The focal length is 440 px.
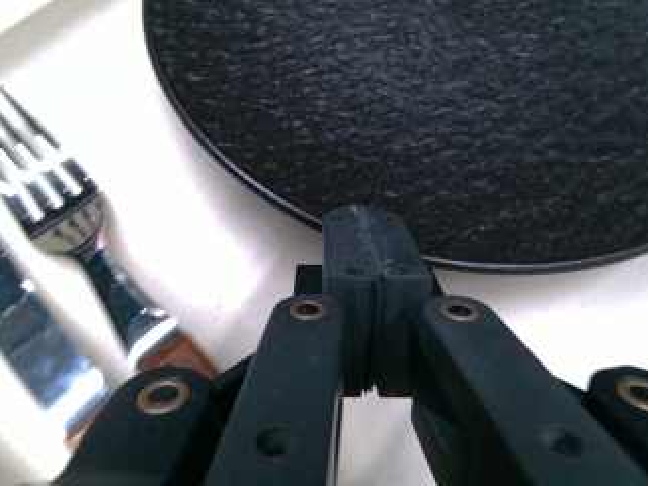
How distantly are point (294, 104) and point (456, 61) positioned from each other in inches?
2.48

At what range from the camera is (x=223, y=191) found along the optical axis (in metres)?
0.136

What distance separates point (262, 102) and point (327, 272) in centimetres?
6.6

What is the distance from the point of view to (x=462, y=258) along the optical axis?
10.0cm

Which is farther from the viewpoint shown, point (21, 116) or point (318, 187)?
point (21, 116)

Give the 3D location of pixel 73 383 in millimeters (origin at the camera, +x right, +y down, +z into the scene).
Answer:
(-61, 34, 107)

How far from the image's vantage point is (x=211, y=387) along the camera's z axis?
0.062 m

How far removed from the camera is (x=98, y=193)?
13.2 centimetres

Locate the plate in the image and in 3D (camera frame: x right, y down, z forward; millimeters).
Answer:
(466, 112), at (44, -40, 135)

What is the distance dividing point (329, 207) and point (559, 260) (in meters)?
0.055

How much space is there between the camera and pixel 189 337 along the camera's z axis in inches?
4.64

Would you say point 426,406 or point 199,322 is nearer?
point 426,406

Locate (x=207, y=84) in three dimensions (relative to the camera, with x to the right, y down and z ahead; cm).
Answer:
(-3.3, -4.5, 12.4)

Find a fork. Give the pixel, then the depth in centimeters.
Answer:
(67,217), 12.8 centimeters

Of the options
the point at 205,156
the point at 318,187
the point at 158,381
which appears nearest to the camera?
the point at 158,381

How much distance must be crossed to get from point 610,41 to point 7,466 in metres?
0.227

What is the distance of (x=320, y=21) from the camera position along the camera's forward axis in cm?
15.8

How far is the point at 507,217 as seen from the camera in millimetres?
109

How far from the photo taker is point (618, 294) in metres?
0.128
